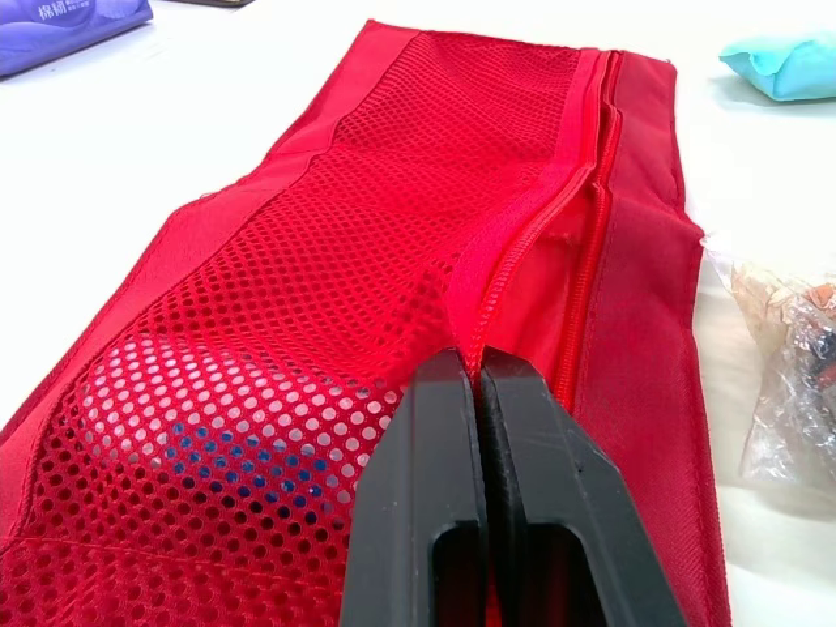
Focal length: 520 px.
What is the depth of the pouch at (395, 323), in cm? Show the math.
Actual size ≈ 18.4 cm
Endpoints: (89, 323), (691, 323)
Size in the image = 691 - 89 = 602 px
Distance = focal length · actual size / size in the image = 520 · 18.4 / 602 = 15.9 cm
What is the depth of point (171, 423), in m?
0.106
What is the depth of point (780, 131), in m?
0.245
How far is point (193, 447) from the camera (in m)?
0.103
